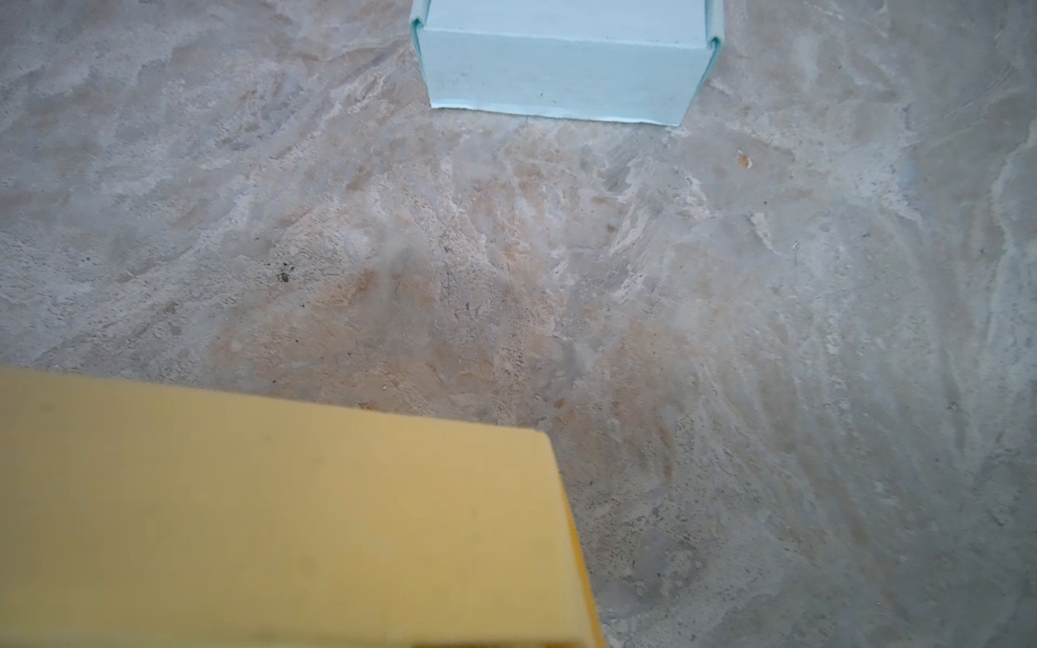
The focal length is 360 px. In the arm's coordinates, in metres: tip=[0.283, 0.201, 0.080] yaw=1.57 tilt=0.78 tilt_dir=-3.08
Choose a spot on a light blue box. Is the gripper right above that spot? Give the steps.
Light blue box: pixel (581, 59)
Going straight down, the gripper lands at: (505, 523)
Offset right in the picture: about 0.042 m
Offset up in the picture: about 0.211 m
Picture right, in the arm's axes = (cos(yaw), sin(yaw)) = (cos(1.57), sin(1.57)) = (0.001, 1.000)
Picture up, in the arm's axes = (-sin(yaw), cos(yaw)) = (-1.000, 0.001)
Move = offset right * picture right + offset up * picture up = 0.042 * (0.001, 1.000) + 0.211 * (-1.000, 0.001) = (-0.211, 0.042) m
New position = tip + move = (0.283, 0.201) + (-0.211, 0.042) = (0.072, 0.243) m
Distance to move = sqrt((-0.211)^2 + 0.042^2) = 0.215 m
Lined up (within 0.02 m)? 0.215 >= 0.02, so no
